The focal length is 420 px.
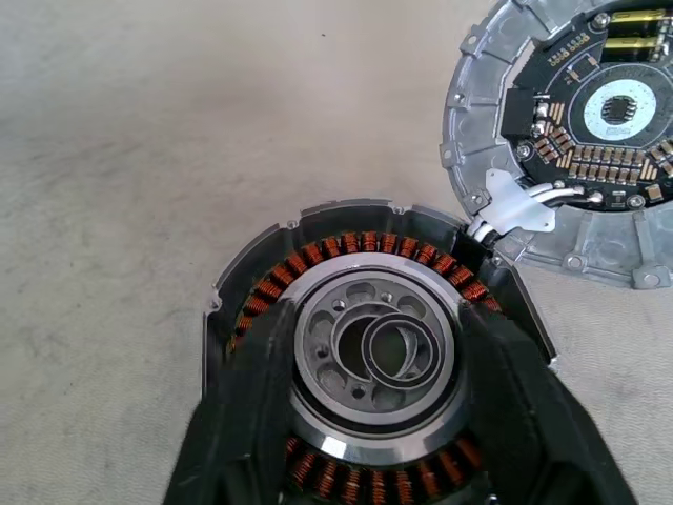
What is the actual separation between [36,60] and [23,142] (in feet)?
0.256

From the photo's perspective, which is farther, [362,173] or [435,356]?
[362,173]

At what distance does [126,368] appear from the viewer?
0.401 ft

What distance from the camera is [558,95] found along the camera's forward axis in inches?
4.05

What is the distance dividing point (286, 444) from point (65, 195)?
0.150 m

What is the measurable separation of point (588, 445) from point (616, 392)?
0.214ft

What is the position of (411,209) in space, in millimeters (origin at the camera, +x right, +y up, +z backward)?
(21, 11, -110)

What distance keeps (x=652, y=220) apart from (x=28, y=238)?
200 mm

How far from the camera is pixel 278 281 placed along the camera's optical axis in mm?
100

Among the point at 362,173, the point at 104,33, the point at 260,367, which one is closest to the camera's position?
the point at 260,367

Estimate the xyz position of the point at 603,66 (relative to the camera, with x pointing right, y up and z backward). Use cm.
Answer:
(6.5, 4.4, -9.8)

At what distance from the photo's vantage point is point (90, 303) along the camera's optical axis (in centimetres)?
13.8

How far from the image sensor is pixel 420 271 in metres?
0.098

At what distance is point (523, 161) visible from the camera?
10.8 centimetres

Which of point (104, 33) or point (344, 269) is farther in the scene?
point (104, 33)

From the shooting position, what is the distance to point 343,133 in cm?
18.4

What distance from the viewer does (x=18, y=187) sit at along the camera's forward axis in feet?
0.578

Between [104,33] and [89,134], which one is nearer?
[89,134]

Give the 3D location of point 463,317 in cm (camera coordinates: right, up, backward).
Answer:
(2.9, -1.4, -9.0)

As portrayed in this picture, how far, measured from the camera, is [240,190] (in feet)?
0.546

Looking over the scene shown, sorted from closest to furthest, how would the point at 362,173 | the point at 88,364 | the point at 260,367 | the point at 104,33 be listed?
the point at 260,367 → the point at 88,364 → the point at 362,173 → the point at 104,33

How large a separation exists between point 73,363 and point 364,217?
98mm

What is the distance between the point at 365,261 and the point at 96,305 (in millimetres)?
95
